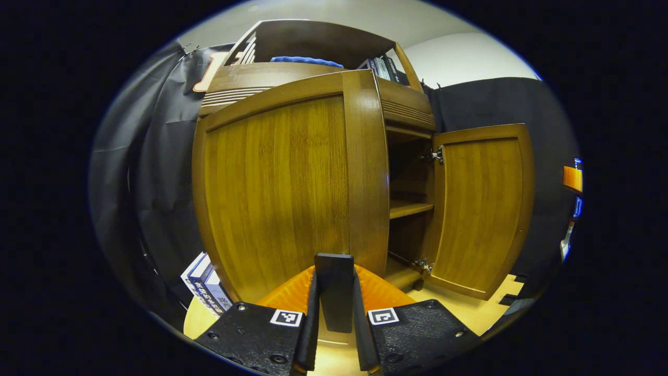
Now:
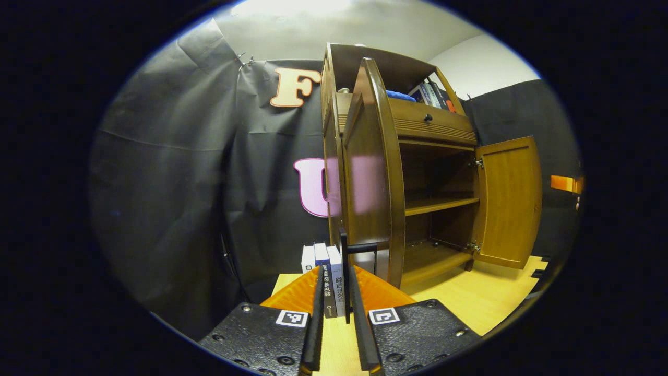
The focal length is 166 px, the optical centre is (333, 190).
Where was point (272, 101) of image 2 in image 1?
[195, 87]
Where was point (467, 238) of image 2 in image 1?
[416, 254]
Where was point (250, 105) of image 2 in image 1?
[175, 93]
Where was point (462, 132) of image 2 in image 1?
[418, 112]
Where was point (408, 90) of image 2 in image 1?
[356, 65]
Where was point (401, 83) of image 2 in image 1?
[349, 59]
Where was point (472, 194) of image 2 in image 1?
[424, 198]
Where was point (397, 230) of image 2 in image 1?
moved
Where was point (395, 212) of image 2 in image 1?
moved
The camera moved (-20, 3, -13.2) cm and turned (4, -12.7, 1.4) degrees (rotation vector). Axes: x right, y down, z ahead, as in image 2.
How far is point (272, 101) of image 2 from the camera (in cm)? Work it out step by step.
Same point in image 1: (195, 87)
Lens distortion: too large to triangulate
Estimated depth ≈ 65.1 cm
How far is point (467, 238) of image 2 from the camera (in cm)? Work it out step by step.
Same point in image 1: (416, 254)
Lens distortion: too large to triangulate
Estimated depth ≈ 52.1 cm
